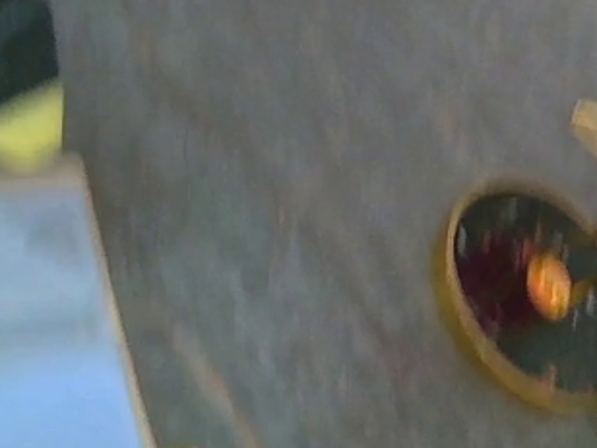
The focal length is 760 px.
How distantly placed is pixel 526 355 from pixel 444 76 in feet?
0.721

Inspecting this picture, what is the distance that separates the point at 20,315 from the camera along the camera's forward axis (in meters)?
0.340

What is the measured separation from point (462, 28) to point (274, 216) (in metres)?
0.259

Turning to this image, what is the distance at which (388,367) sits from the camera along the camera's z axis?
412 mm

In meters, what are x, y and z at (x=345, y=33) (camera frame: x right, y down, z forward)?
(0.033, -0.131, 0.521)

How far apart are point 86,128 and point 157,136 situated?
3.7cm

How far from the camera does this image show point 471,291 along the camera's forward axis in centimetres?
43.6

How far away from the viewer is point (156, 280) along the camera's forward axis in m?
0.382

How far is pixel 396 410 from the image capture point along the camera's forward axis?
401 mm

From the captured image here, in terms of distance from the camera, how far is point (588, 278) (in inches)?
18.88

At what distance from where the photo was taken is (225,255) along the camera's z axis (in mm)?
404

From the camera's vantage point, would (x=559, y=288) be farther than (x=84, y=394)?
Yes

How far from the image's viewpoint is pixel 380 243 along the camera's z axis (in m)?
0.450

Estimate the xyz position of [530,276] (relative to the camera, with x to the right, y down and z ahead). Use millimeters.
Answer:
(145, 33, 460)

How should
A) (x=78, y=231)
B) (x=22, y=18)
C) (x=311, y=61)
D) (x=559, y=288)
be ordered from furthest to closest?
(x=311, y=61) → (x=559, y=288) → (x=78, y=231) → (x=22, y=18)

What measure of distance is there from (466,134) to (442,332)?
158 millimetres

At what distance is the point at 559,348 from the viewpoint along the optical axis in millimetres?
443

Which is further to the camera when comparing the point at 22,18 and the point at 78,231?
the point at 78,231

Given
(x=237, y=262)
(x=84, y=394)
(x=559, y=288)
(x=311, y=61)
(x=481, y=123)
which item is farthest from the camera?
(x=481, y=123)

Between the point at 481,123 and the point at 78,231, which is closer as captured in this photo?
the point at 78,231

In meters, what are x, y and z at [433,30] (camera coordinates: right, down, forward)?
(0.103, -0.148, 0.566)

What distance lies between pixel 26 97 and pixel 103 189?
0.124 m

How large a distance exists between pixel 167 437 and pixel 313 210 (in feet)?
0.498
